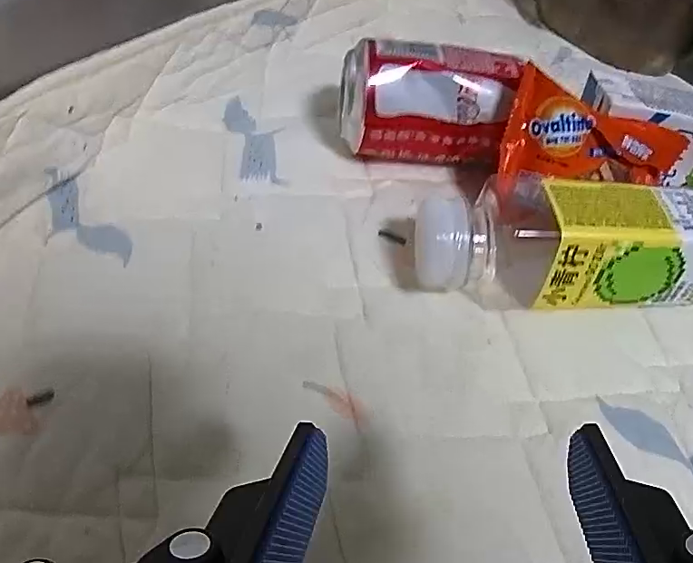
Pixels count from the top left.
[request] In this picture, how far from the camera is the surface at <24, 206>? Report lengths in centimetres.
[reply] Around 25.2 cm.
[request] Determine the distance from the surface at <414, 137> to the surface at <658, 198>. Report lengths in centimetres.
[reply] Best guess: 12.9 cm.
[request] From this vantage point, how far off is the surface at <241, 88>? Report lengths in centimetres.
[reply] Close to 34.8 cm.
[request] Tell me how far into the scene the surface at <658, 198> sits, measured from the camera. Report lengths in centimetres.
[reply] I'd estimate 23.3 cm.
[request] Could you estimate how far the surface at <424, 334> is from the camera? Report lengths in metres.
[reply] Roughly 0.242 m from the viewpoint.
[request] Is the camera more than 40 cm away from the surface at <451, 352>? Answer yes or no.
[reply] no
